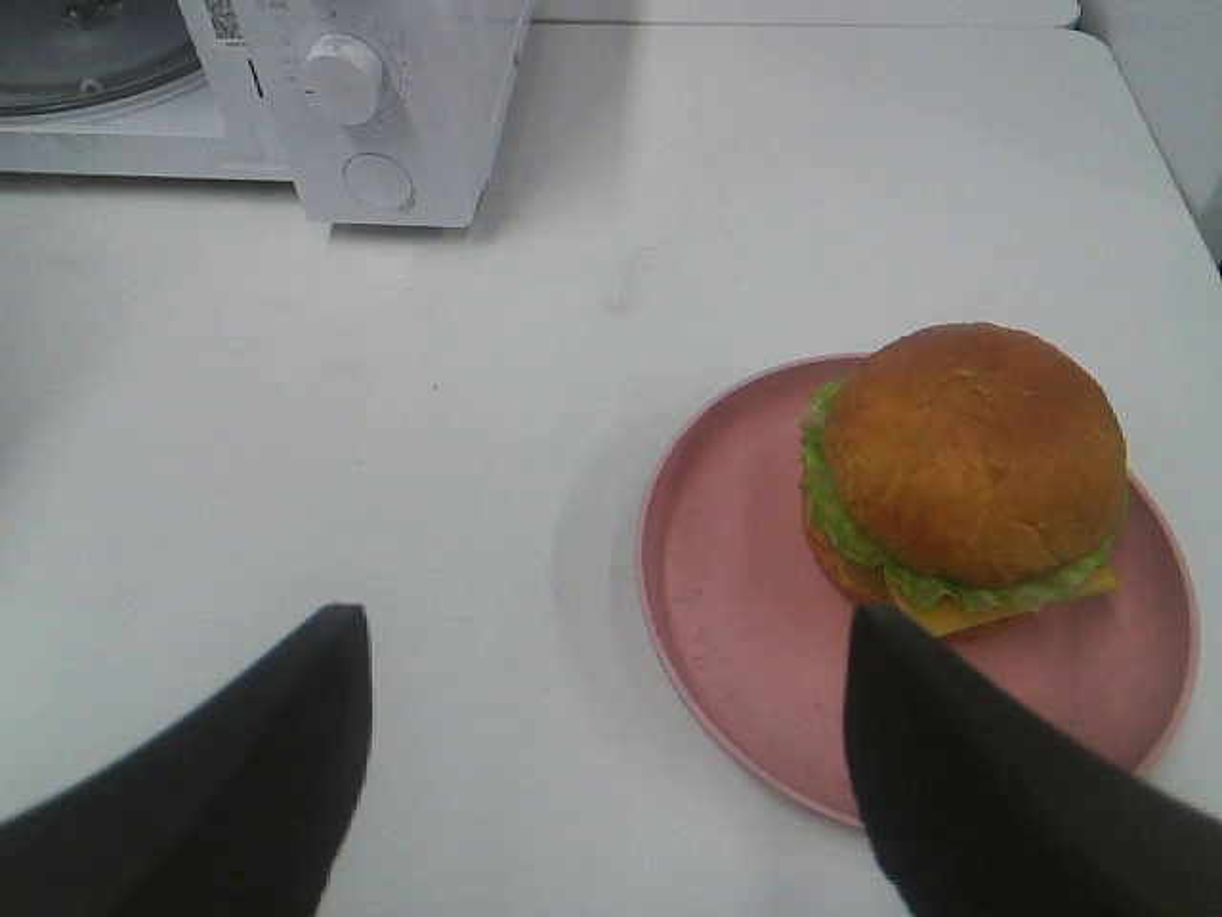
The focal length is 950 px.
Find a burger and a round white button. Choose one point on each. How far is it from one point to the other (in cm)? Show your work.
Burger: at (965, 482), depth ~ 30.3 cm
Round white button: at (340, 67), depth ~ 43.2 cm
Offset across the image ~ 29.4 cm
Depth offset = 43.2 - 30.3 = 12.9 cm
Total distance = sqrt(offset across the image**2 + depth offset**2) = sqrt(29.4**2 + 12.9**2) = 32.1 cm
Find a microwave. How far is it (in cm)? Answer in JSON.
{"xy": [371, 104], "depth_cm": 44.6}
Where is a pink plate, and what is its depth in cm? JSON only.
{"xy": [749, 621], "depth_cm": 37.0}
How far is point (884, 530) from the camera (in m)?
0.32
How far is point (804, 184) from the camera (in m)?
0.56
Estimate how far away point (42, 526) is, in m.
0.42
